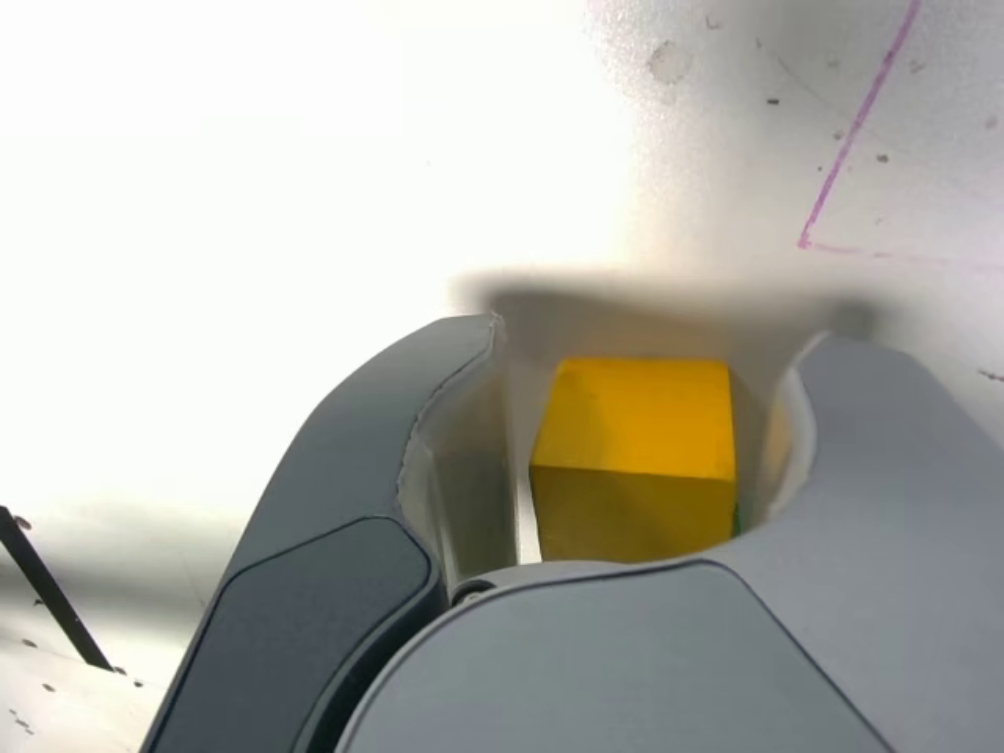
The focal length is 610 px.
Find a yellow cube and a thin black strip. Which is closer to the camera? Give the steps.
Yellow cube: pixel (632, 466), depth ≈ 11.8 cm
Thin black strip: pixel (25, 557), depth ≈ 30.5 cm
Depths: 11.8 < 30.5
Closer to the camera: yellow cube
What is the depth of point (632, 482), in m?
0.118
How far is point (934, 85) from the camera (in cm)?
10.4
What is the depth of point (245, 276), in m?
0.167
